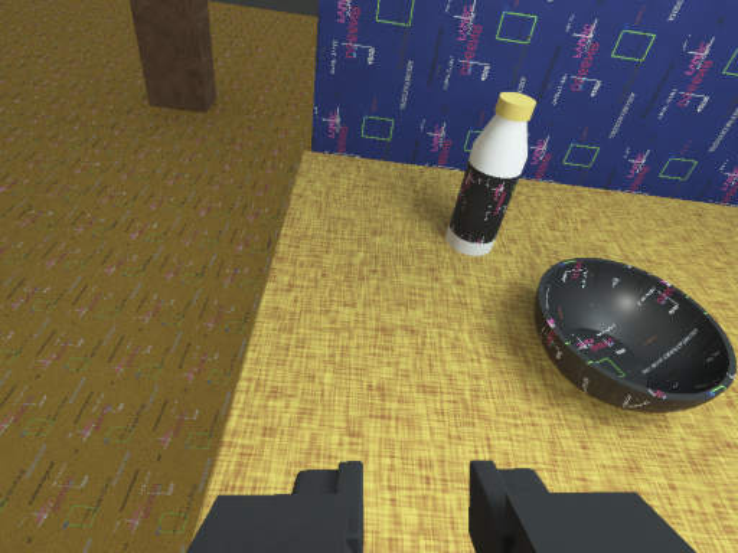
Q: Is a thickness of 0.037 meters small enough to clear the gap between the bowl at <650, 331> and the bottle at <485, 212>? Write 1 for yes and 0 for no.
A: 1
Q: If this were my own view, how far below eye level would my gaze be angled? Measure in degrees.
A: 41
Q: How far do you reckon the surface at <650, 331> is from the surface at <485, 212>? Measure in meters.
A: 0.170
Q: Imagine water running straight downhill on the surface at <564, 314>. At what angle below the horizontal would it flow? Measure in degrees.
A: 46
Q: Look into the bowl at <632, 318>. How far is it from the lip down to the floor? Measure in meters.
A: 0.051
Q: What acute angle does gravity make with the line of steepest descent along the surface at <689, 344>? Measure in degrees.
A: 26
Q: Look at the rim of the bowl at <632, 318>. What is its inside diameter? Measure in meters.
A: 0.130
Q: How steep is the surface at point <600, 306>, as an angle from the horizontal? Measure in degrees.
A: 51
